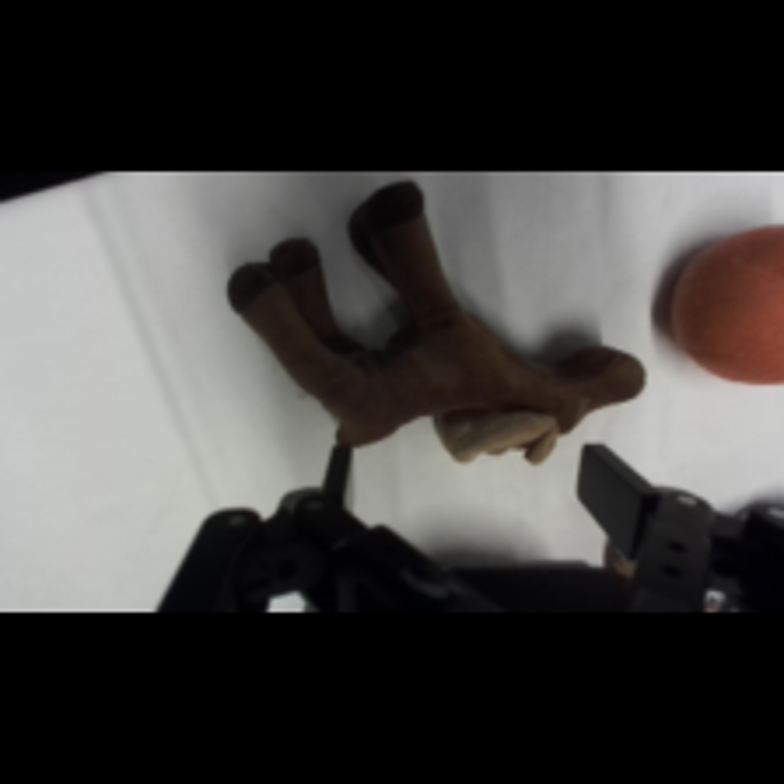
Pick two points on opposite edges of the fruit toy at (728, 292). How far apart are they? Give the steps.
True size ≈ 7.9 cm
Edge pixels: (728, 239), (728, 376)
Size in the image = 376 − 239 = 137 px
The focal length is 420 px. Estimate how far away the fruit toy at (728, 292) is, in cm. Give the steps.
Depth = focal length × true size ÷ size in the image = 420 × 7.9 ÷ 137 = 24.2 cm
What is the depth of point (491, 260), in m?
0.264
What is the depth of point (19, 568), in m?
0.294
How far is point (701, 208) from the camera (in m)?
0.268
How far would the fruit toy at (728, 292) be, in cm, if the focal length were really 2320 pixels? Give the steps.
Depth = focal length × true size ÷ size in the image = 2320 × 7.9 ÷ 137 = 133.8 cm
